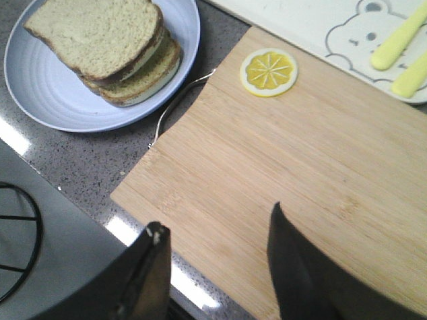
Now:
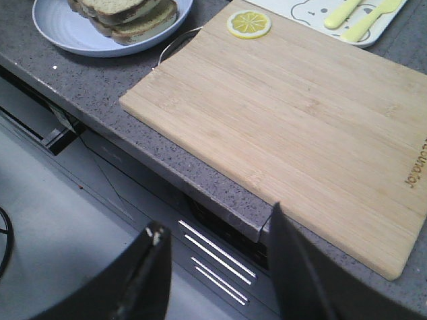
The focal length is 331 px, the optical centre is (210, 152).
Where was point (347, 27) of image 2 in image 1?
[402, 65]
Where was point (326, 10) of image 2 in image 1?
[375, 36]
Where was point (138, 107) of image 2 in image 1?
[133, 207]
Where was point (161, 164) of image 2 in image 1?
hidden
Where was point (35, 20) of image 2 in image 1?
[7, 81]
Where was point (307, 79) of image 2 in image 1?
[343, 163]
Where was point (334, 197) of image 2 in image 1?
out of view
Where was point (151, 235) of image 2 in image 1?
on the gripper
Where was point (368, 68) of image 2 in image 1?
[426, 145]
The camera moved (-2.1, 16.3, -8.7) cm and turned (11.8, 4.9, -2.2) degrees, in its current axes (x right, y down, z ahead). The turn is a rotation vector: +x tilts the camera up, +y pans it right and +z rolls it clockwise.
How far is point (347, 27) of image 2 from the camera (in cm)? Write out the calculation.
Same point in image 1: (402, 65)
Lens distortion: small
Without the rotation = (402, 65) rotated by (-11.8, -4.9, 2.2) degrees = (363, 144)
Shift in y = 144 - 27 = 117 px
Pixels from centre = 144 - 152 = -8 px
Depth = (focal length * move down - pixels from centre * move ahead) / shift = (331 * 16.3 - (-8) * (-8.7)) / 117 = (5395.3 - 69.6) / 117 = 5325.7 / 117 = 45.5 cm
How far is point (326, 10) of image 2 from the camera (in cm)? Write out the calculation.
Same point in image 1: (375, 36)
Lens distortion: small
Without the rotation = (375, 36) rotated by (-11.8, -4.9, 2.2) degrees = (337, 116)
Shift in y = 116 - 10 = 106 px
Pixels from centre = 116 - 152 = -36 px
Depth = (focal length * move down - pixels from centre * move ahead) / shift = (331 * 16.3 - (-36) * (-8.7)) / 106 = (5395.3 - 313.2) / 106 = 5082.1 / 106 = 47.9 cm
